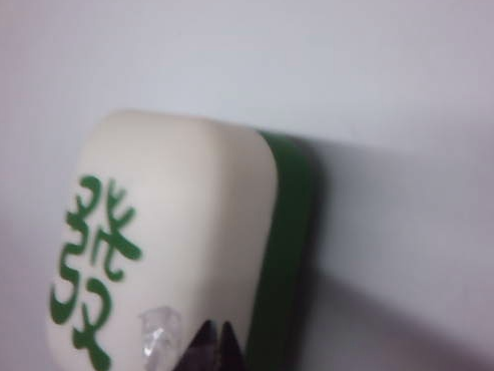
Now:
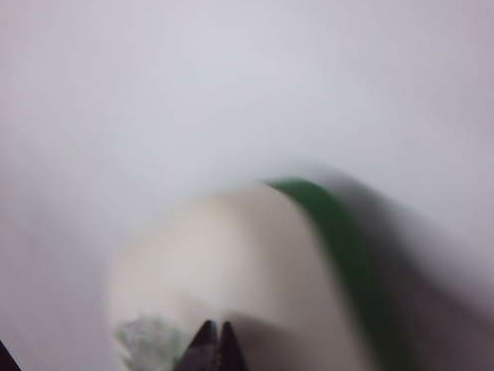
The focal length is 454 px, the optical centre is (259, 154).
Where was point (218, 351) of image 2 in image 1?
on the gripper
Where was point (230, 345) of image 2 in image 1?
on the gripper
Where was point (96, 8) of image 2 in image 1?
[8, 103]
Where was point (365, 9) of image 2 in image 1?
[79, 72]
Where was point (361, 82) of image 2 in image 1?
[78, 102]
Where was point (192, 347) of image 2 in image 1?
on the gripper
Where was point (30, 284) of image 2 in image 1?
out of view
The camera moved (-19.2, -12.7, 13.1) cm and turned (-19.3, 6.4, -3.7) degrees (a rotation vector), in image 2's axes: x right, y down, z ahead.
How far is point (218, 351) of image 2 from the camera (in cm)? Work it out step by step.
Same point in image 1: it moves with the camera, so can't triangulate
Estimated depth ≈ 8.7 cm
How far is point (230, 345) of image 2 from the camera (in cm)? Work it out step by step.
Same point in image 1: it moves with the camera, so can't triangulate
Estimated depth ≈ 8.7 cm
